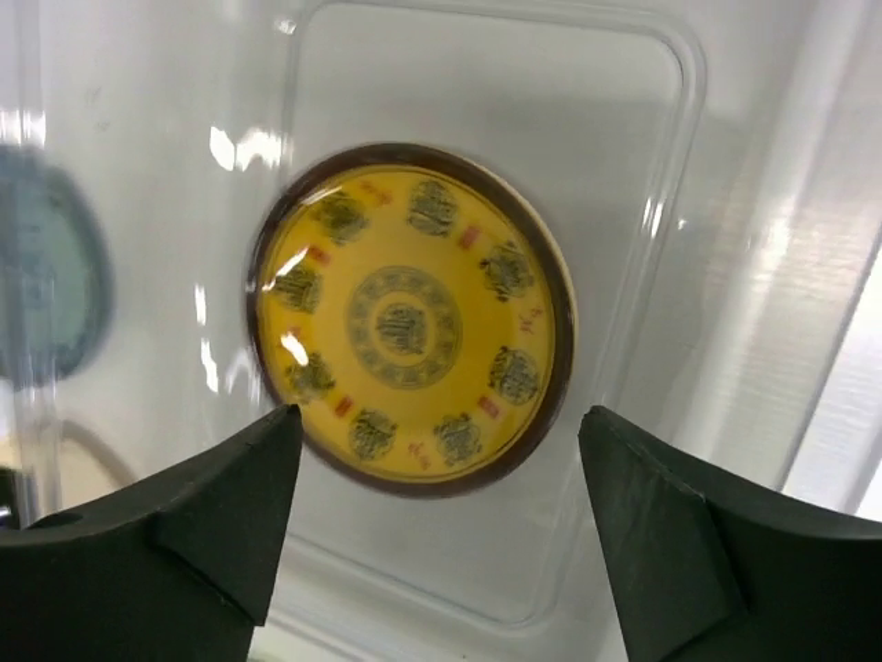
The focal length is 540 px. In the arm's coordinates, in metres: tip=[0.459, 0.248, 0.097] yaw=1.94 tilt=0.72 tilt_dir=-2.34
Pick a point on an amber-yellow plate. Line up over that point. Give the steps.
Amber-yellow plate: pixel (411, 316)
Where the gripper would land: (509, 352)
Error right in the image ≈ -0.043 m
Error up in the image ≈ 0.013 m
Image right, in the arm's axes = (cos(yaw), sin(yaw)) = (cos(1.94), sin(1.94)) = (-0.361, 0.933)
Image up, in the arm's axes = (-sin(yaw), cos(yaw)) = (-0.933, -0.361)
Move = error right × image right + error up × image up = -0.043 × (-0.361, 0.933) + 0.013 × (-0.933, -0.361) = (0.003, -0.045) m
New position = tip + move = (0.459, 0.248) + (0.003, -0.045) = (0.462, 0.203) m
Length of the move = √(0.003² + (-0.045)²) = 0.045 m
Lined up already (within 0.02 m)? 0.045 ≥ 0.02, so no
